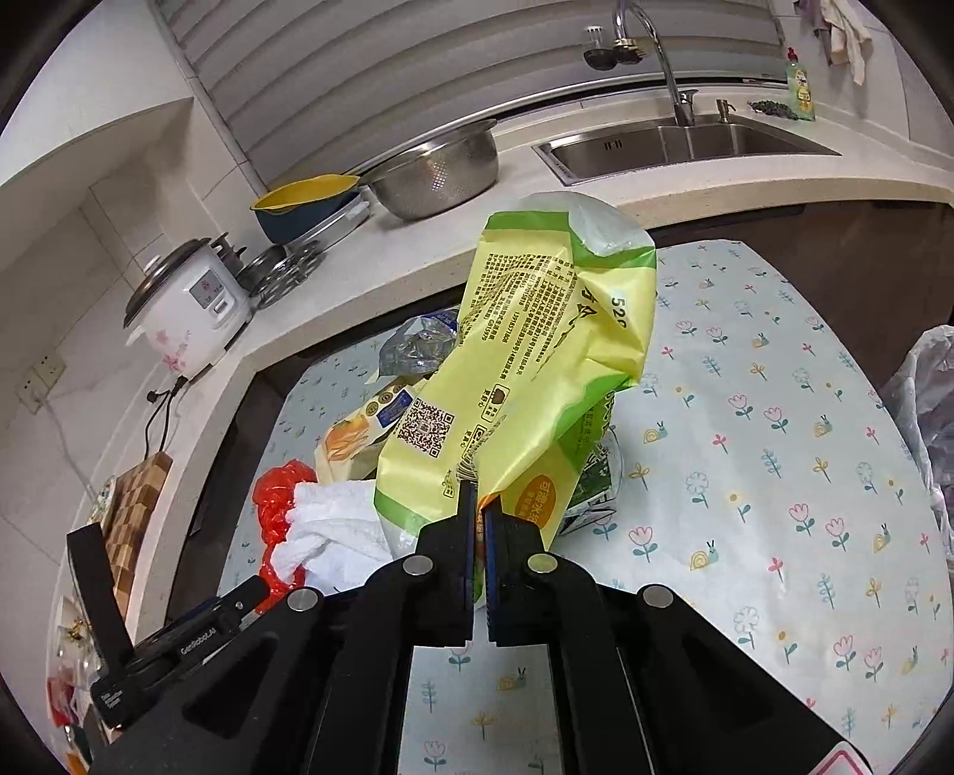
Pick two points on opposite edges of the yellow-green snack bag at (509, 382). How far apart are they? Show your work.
Actual size ~ 7.0 cm
Endpoints: (449, 355), (605, 427)
Size in pixels = sqrt((605 - 449)**2 + (427 - 355)**2) = 172 px
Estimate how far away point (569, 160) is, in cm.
71.0
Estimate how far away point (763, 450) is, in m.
0.20
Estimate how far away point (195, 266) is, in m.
0.50
